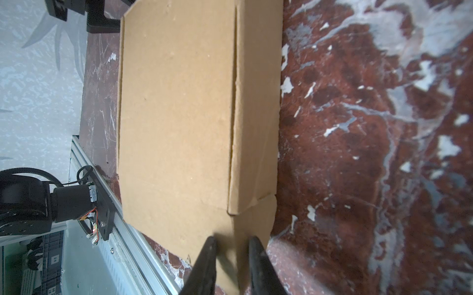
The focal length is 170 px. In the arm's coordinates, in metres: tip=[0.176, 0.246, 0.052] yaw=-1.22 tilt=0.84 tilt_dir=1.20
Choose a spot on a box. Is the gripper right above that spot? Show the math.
Box: at (199, 79)
Spot straight below the gripper: (228, 243)
Error right in the image ≈ -0.011 m
Error up in the image ≈ 0.088 m
Image right, in the arm's axes = (cos(yaw), sin(yaw)) = (cos(-1.22), sin(-1.22)) = (0.344, -0.939)
Image up, in the arm's axes = (-sin(yaw), cos(yaw)) = (0.939, 0.344)
Move = error right × image right + error up × image up = -0.011 × (0.344, -0.939) + 0.088 × (0.939, 0.344) = (0.079, 0.041) m
New position = tip + move = (0.176, 0.246) + (0.079, 0.041) = (0.255, 0.287) m
Distance to move = √(0.079² + 0.041²) = 0.089 m
Lined up (within 0.02 m)? 0.089 ≥ 0.02, so no
